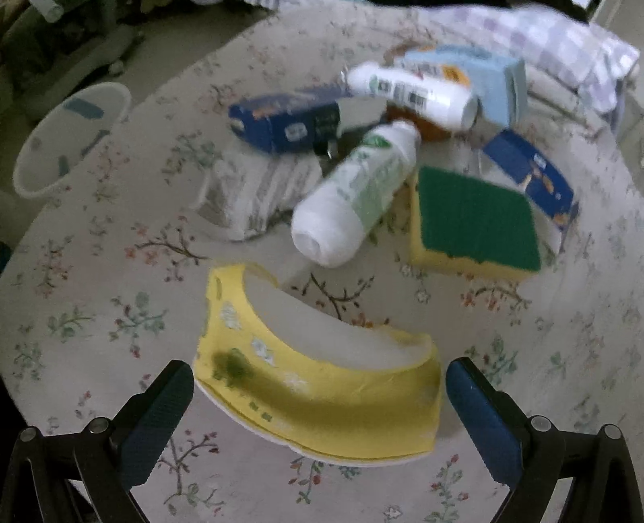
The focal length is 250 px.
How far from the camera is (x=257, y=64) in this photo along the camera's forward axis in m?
0.19

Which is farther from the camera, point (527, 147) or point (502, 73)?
point (527, 147)

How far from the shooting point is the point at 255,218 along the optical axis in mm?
152

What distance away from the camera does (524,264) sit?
124 millimetres

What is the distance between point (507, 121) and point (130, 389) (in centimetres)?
29.4

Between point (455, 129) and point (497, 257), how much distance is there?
0.293 feet

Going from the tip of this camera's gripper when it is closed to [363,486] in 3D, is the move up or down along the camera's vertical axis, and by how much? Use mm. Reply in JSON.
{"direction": "down", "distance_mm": 96}

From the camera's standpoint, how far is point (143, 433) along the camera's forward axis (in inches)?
2.13

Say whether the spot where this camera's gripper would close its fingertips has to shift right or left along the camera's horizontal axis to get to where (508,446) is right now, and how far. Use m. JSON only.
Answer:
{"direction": "right", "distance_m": 0.052}

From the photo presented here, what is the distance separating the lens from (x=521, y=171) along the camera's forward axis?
15.3 cm

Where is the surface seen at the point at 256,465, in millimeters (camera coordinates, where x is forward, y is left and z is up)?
(124, 38, -119)

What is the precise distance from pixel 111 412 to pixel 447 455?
214 mm

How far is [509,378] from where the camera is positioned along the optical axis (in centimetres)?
14.1

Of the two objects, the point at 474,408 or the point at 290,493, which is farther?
the point at 290,493

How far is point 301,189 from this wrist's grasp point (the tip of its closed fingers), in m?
0.09

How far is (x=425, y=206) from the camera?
13.2 centimetres

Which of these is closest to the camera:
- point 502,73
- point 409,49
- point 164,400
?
point 164,400

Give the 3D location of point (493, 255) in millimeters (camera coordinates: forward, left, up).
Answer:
(125, -95, 5)

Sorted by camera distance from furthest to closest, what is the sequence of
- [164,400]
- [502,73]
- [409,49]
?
[409,49]
[502,73]
[164,400]

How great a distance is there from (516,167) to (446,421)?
186mm

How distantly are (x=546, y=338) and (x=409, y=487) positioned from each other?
14.7 centimetres

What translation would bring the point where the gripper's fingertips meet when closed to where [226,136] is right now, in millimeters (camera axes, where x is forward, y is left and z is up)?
(35, 67, 127)

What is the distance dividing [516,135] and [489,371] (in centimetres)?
19.4

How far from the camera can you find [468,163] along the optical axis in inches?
6.80

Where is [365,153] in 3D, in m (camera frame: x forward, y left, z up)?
(0.134, -0.024, 0.061)

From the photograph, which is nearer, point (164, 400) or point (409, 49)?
point (164, 400)

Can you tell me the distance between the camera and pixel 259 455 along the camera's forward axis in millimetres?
126
